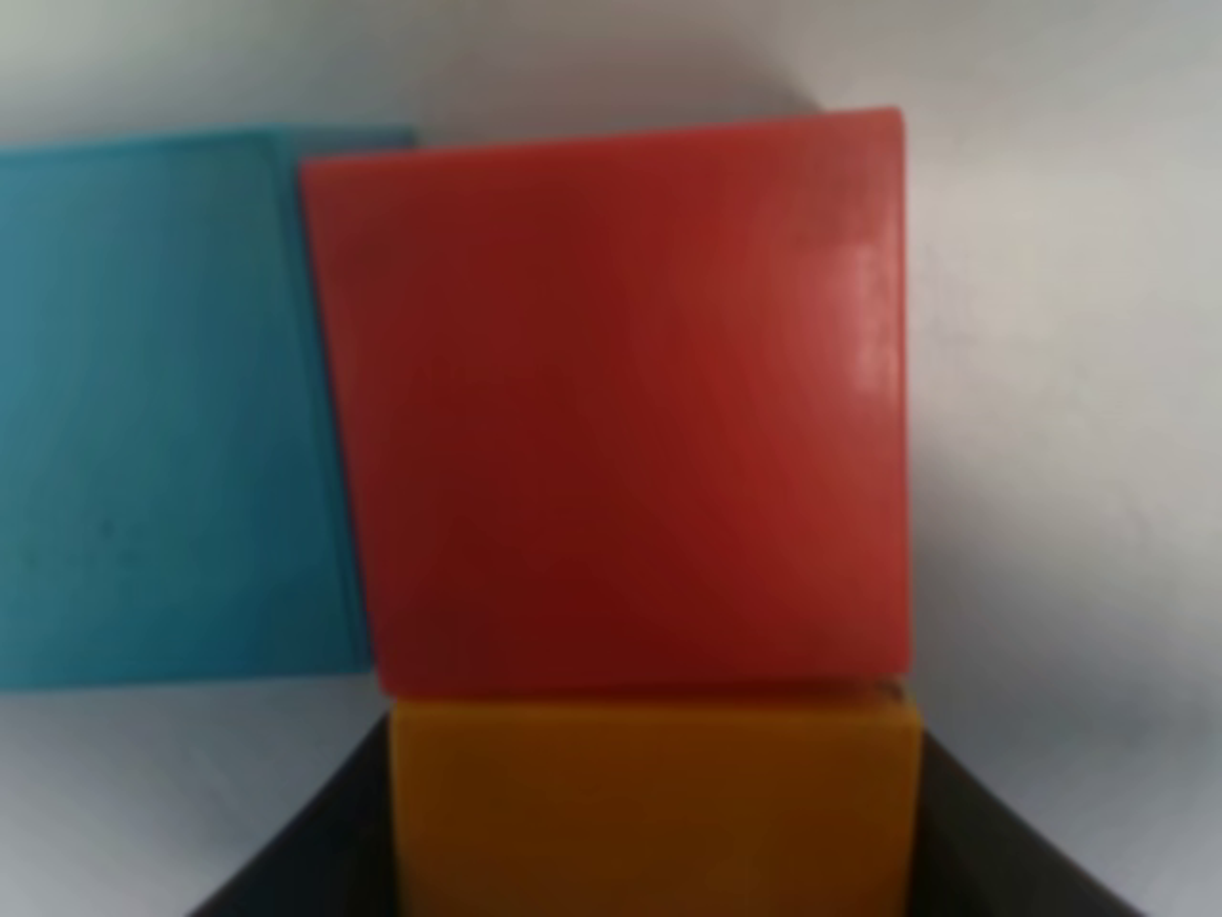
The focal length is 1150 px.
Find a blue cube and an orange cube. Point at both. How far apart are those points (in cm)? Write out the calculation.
Blue cube: pixel (170, 402), depth ≈ 9.0 cm
Orange cube: pixel (652, 814), depth ≈ 9.1 cm
Gap in the image plane ≈ 4.9 cm
Depth gap = 9.1 − 9.0 = 0.1 cm
Straight-line distance = √(gap in the image plane² + depth gap²) = √(4.9² + 0.1²) = 4.9 cm
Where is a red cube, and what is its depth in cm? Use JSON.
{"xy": [611, 402], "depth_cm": 8.6}
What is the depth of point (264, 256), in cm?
8.7
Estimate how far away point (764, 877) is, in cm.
9.2
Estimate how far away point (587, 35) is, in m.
0.117
